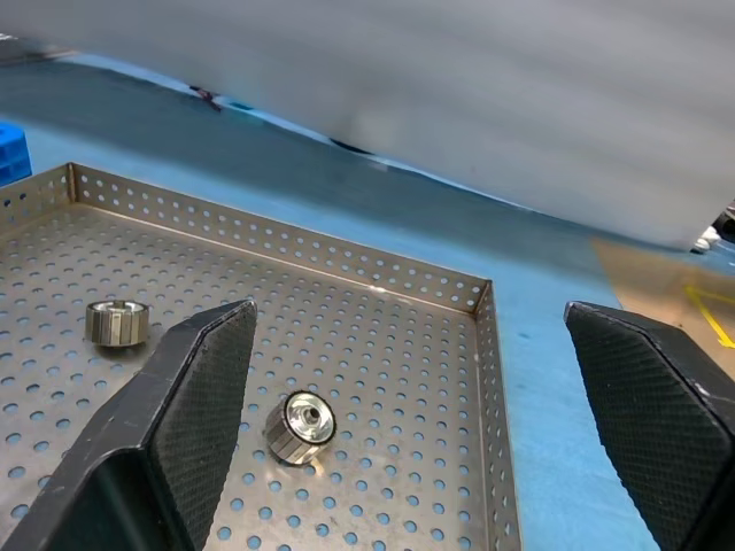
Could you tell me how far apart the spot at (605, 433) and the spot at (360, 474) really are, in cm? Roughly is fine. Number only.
19
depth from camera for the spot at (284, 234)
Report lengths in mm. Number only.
408
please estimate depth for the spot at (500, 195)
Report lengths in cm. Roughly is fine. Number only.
70
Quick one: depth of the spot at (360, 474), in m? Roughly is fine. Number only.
0.25
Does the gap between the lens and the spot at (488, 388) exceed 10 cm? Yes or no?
Yes
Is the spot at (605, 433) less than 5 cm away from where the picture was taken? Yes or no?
No
